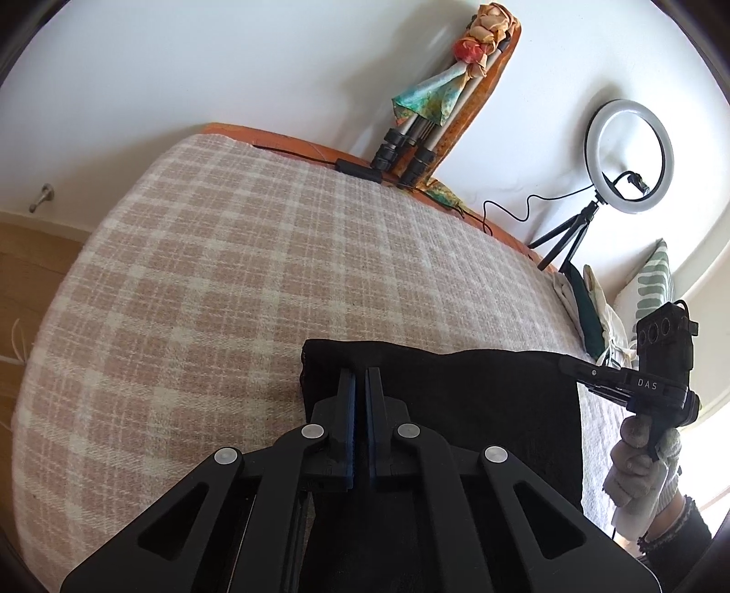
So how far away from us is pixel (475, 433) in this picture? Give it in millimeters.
162 millimeters
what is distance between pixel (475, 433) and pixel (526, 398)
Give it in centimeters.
7.0 centimeters
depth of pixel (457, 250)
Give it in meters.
0.339 meters
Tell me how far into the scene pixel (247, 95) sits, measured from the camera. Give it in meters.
0.297 meters
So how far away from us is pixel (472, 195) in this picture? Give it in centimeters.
46.7 centimeters
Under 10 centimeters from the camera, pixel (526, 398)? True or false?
false
